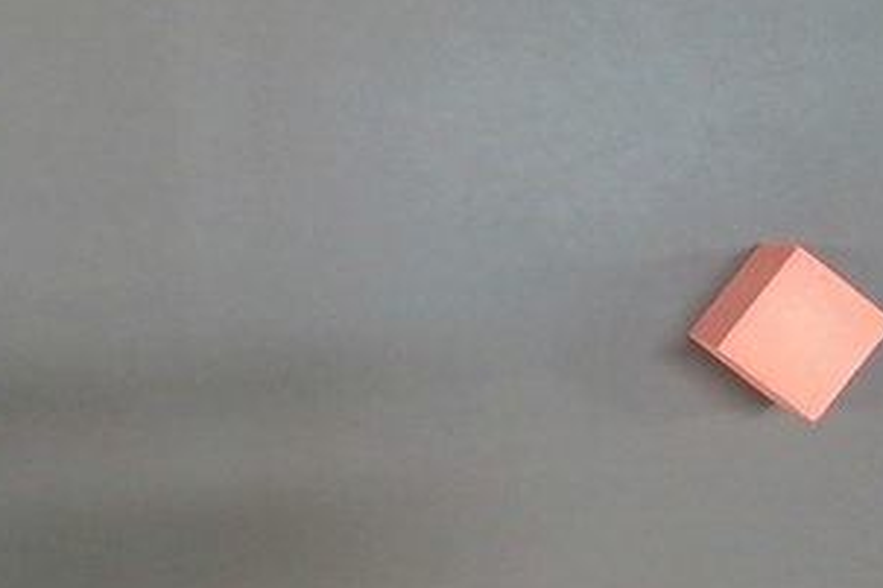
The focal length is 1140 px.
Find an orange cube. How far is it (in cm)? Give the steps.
Position in the image: (787, 320)
Edge pixels: (733, 281), (852, 376)
Apparent size = sqrt((852 - 733)**2 + (376 - 281)**2) = 152 px
Actual size ~ 7.3 cm
Distance = focal length * actual size / apparent size = 1140 * 7.3 / 152 = 54.8 cm
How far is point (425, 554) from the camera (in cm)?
60.4
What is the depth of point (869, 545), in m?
0.60
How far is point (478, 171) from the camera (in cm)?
58.5
